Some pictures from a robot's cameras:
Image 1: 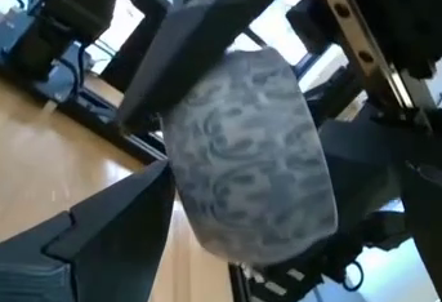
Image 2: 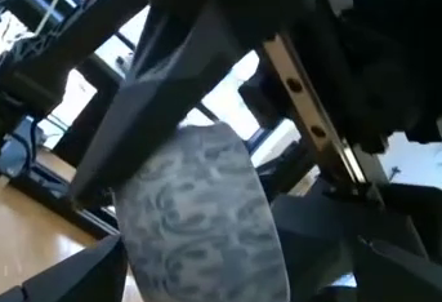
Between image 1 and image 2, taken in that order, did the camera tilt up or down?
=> up
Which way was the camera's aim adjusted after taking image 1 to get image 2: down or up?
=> up
